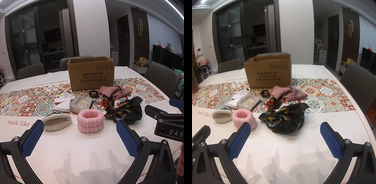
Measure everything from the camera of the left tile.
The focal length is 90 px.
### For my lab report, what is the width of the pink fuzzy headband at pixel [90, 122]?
8.0 centimetres

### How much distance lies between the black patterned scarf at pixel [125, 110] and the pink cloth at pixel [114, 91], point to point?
13.2 centimetres

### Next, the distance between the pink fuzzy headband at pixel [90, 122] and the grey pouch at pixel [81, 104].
12.8 centimetres

